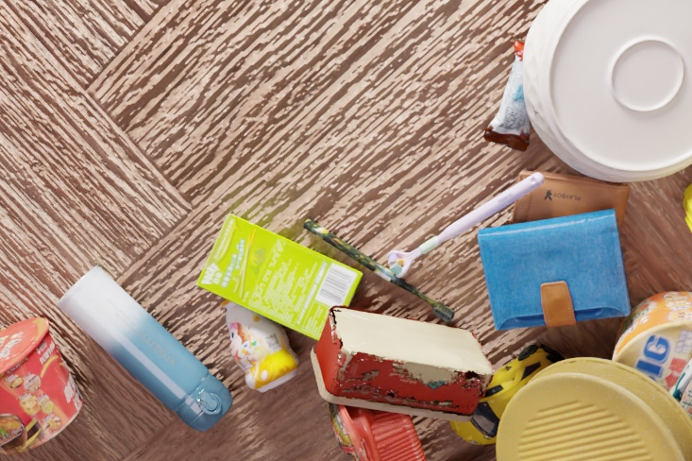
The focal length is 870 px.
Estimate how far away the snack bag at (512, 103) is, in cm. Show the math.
Edges: (522, 41), (492, 141)
Real span parallel to the image plane ≈ 9.8 cm
Span in the image = √((522 - 492)² + (141 - 41)²) = 104 px
Distance from the camera = focal length · real span / span in the image = 870 · 9.8 / 104 = 82.0 cm
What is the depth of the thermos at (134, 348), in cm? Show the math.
Edges: (76, 283), (219, 420)
Real span parallel to the image plane ≈ 22.3 cm
Span in the image = √((219 - 76)² + (420 - 283)²) = 198 px
Distance from the camera = focal length · real span / span in the image = 870 · 22.3 / 198 = 98.0 cm
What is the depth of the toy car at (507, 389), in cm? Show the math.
Edges: (548, 347), (465, 441)
Real span parallel to the image plane ≈ 13.3 cm
Span in the image = √((548 - 465)² + (441 - 347)²) = 125 px
Distance from the camera = focal length · real span / span in the image = 870 · 13.3 / 125 = 92.6 cm
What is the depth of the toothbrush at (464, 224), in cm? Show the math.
Edges: (388, 270), (535, 171)
Real span parallel to the image plane ≈ 17.4 cm
Span in the image = √((535 - 388)² + (270 - 171)²) = 177 px
Distance from the camera = focal length · real span / span in the image = 870 · 17.4 / 177 = 85.5 cm
